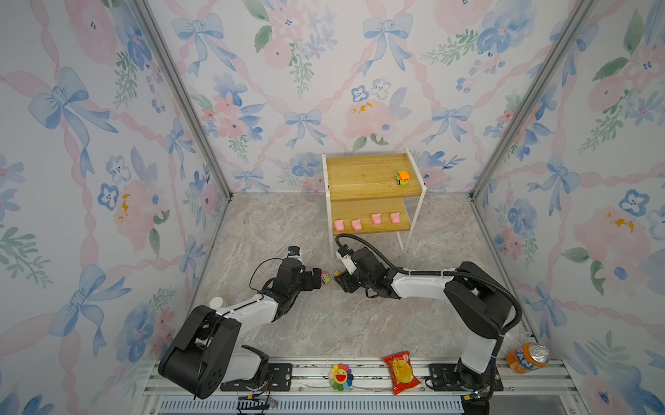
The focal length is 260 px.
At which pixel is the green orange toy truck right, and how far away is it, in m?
(402, 177), 0.767 m
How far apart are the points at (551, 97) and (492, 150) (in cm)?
27.2
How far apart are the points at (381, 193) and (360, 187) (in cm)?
6.7
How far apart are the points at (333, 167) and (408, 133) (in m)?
0.38
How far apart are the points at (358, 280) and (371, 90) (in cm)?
64.8
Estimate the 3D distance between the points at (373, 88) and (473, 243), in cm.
71.7
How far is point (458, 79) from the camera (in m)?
0.87
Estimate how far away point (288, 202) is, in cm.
119.6
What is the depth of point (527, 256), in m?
0.93
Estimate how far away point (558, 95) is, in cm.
80.3
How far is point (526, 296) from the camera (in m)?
0.93
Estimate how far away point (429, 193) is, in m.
1.24
